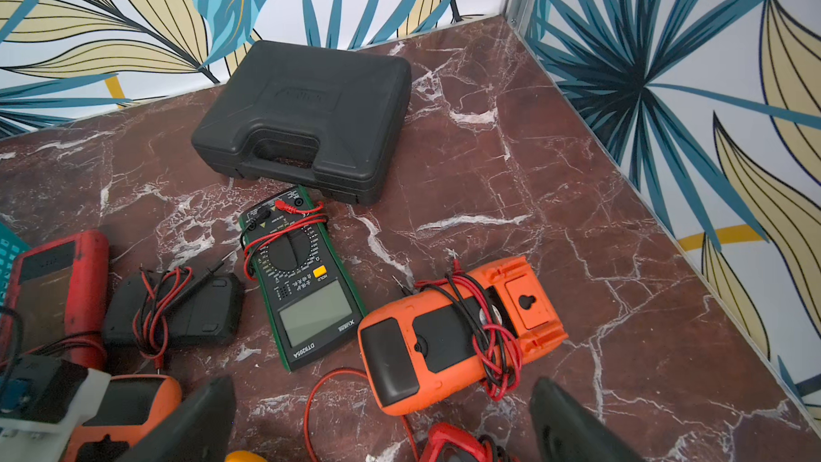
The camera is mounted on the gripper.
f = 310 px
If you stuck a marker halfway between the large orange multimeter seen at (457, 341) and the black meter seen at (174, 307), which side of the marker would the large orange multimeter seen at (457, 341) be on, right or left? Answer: right
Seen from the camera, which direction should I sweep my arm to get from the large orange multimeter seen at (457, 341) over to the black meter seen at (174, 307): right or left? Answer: left
